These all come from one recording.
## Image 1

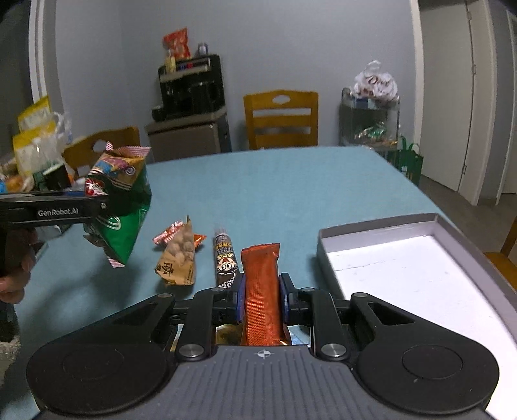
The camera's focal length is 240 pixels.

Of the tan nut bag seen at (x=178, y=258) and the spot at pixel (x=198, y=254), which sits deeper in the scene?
It's the spot at pixel (x=198, y=254).
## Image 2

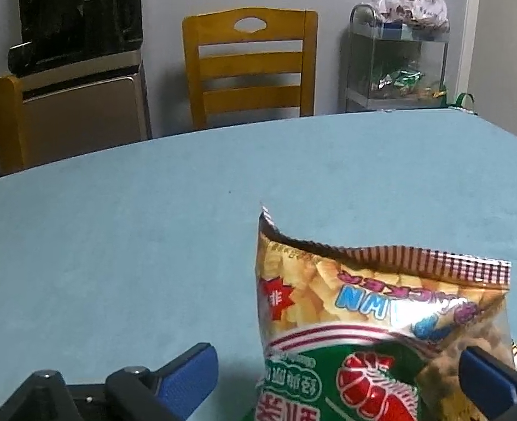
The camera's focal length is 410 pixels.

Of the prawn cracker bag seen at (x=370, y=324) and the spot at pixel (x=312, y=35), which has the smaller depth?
The prawn cracker bag seen at (x=370, y=324) is closest.
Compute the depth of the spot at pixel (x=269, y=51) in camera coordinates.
The depth is 1359mm.
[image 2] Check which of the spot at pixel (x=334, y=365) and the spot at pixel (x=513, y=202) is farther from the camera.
The spot at pixel (x=513, y=202).
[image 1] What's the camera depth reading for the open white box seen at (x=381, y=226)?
The depth is 306mm.
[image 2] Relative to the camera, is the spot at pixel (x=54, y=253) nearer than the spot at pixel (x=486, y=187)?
yes
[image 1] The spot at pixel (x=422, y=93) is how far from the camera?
I'd say 1263mm.
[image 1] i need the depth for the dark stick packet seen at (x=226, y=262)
The depth is 295mm.
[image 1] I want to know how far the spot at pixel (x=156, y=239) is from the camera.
Around 345mm.
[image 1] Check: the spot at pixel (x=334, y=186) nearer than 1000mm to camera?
yes
